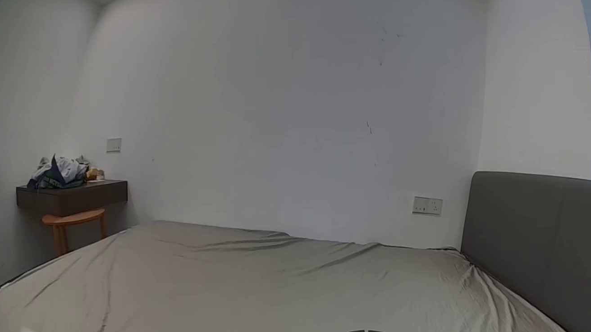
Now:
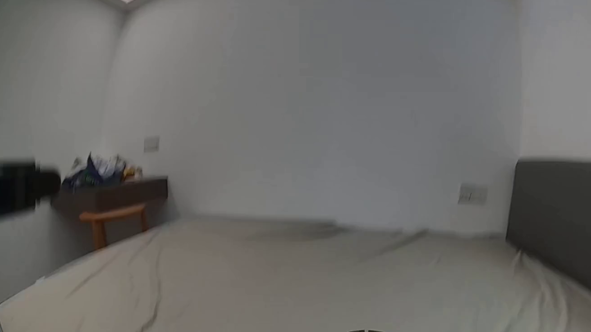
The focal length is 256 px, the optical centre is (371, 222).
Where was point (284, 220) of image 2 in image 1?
[238, 228]
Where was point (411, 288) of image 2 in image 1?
[350, 305]
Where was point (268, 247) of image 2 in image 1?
[217, 258]
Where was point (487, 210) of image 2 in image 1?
[441, 223]
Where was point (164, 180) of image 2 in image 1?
[124, 184]
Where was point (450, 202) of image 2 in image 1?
[404, 215]
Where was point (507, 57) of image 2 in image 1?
[470, 70]
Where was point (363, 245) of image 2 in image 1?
[311, 257]
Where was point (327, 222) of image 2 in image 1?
[281, 232]
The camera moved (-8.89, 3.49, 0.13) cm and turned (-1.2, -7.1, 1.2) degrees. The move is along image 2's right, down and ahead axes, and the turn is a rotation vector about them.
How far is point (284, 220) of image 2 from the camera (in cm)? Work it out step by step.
In image 1: (238, 228)
Lens distortion: too large to triangulate
Estimated depth: about 145.6 cm
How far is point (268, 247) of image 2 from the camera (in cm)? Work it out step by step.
In image 1: (217, 258)
Lens distortion: too large to triangulate
Estimated depth: about 100.6 cm
